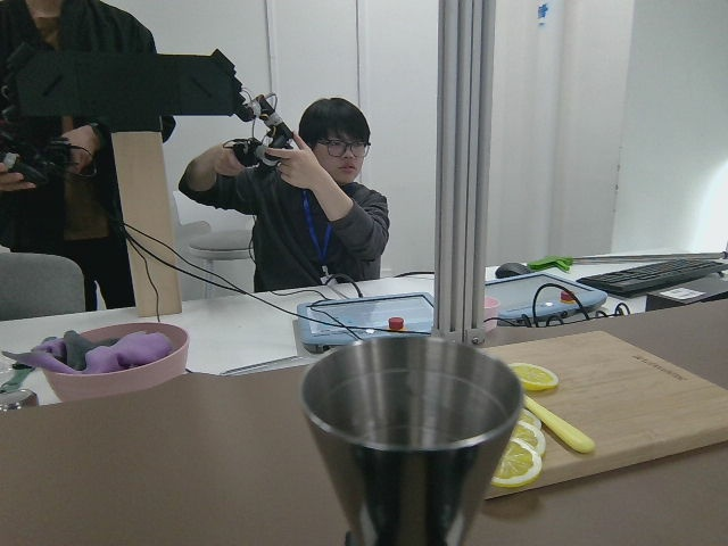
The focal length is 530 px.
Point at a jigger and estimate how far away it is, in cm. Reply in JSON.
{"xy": [413, 415], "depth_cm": 13.9}
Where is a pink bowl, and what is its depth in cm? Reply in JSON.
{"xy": [69, 386], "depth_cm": 65.9}
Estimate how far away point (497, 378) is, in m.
0.122
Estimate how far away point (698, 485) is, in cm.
43.3
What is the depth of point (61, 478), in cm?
45.4
